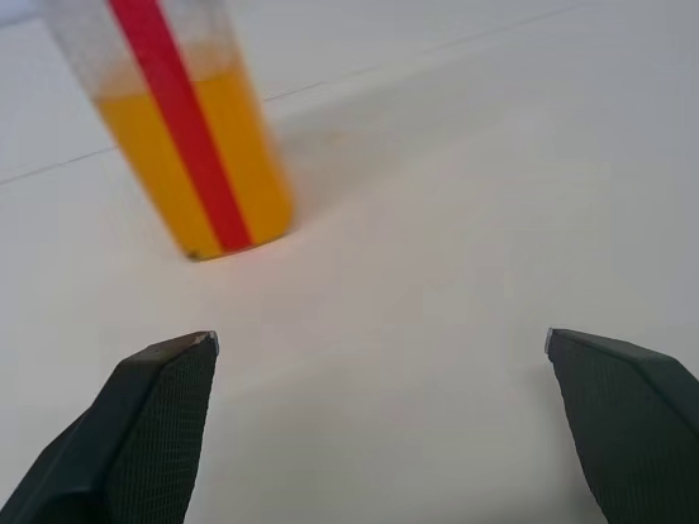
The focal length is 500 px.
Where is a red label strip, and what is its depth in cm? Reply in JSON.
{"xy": [141, 18], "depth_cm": 12.4}
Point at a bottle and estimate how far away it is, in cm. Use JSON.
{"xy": [157, 63], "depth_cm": 13.1}
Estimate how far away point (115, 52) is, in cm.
12.9
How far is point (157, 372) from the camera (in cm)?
7.2
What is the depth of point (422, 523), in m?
0.09
